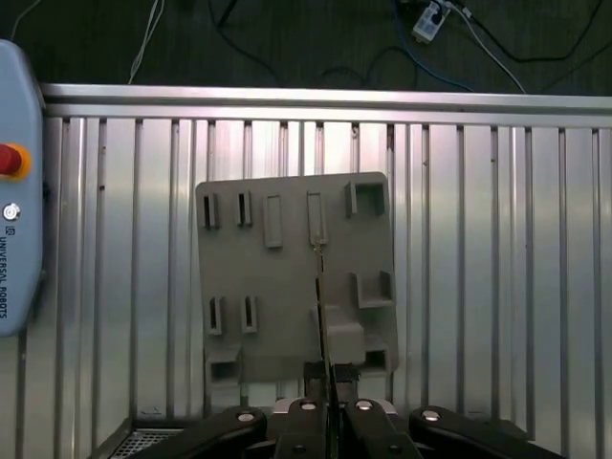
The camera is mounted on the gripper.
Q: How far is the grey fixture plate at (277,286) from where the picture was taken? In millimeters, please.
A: About 406 mm.
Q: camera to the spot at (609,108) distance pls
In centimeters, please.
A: The camera is 42.9 cm from the spot at (609,108).
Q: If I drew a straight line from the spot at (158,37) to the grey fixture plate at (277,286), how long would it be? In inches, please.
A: About 47.7 in.
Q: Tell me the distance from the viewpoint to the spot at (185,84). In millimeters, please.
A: Somewhere near 1260 mm.
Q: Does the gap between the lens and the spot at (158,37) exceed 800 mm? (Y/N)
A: Y
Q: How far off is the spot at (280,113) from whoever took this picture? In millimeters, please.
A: Estimated at 419 mm.
